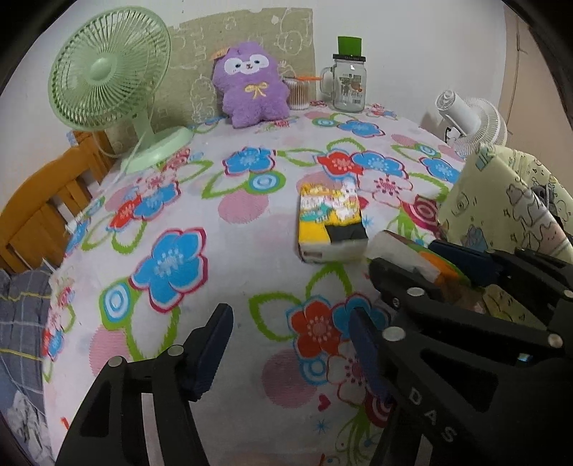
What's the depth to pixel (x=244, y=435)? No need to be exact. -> Looks like 0.09 meters.
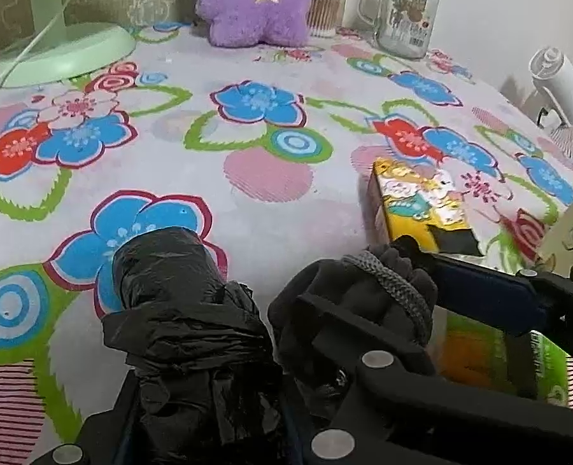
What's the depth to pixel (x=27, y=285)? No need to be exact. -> Looks like 0.15 meters.
